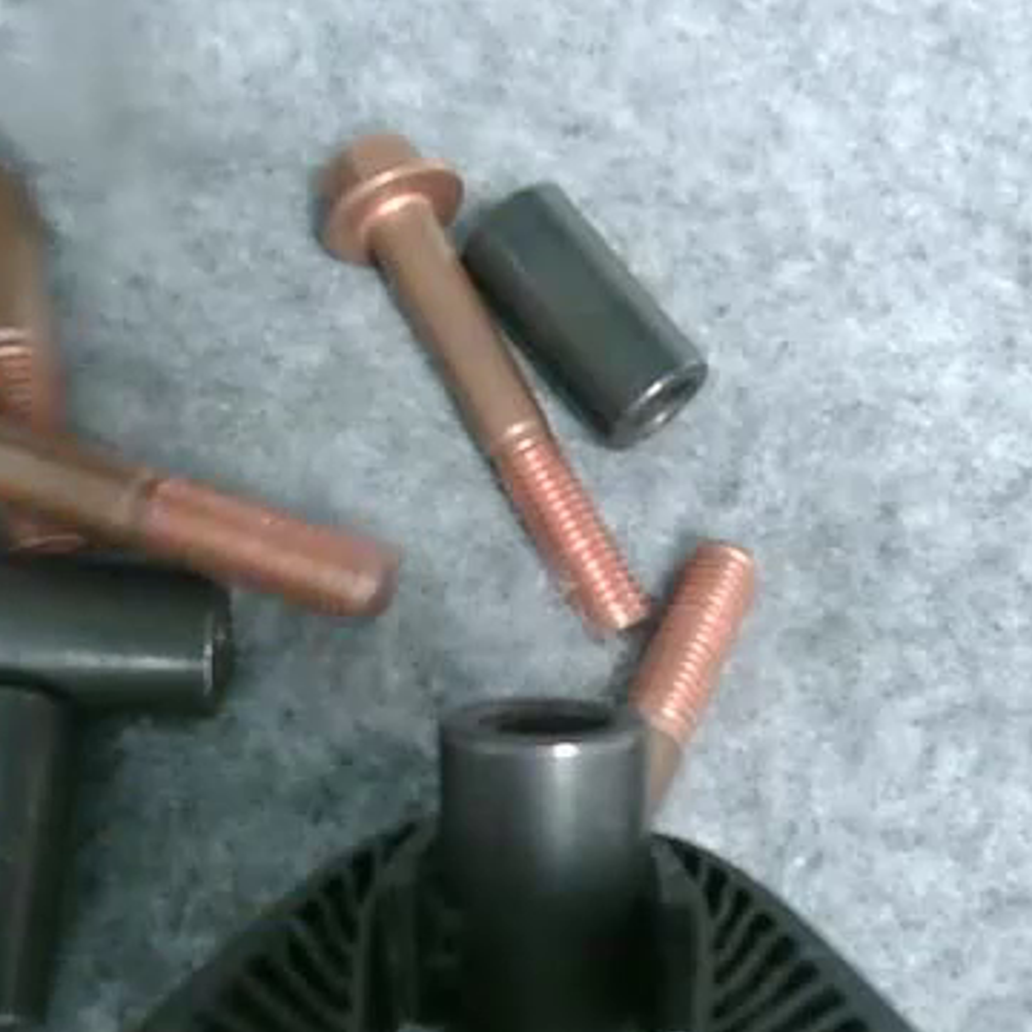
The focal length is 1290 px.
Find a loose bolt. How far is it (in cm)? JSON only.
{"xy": [483, 391], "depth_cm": 16.7}
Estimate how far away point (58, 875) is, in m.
0.133
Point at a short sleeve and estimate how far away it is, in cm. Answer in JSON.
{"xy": [583, 311], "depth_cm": 16.6}
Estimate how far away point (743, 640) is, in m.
0.170
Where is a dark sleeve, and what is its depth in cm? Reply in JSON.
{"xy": [540, 933], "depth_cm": 11.2}
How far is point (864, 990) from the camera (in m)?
0.100
